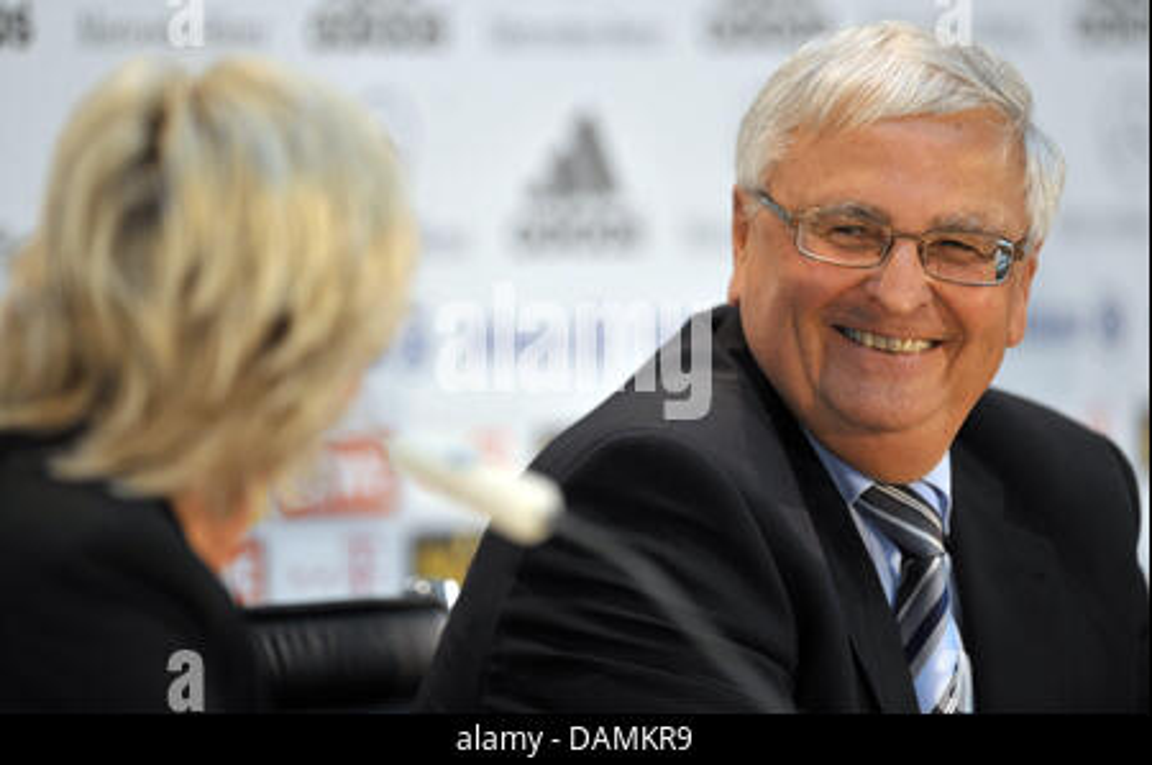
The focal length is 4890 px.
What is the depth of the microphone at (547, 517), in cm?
218.9
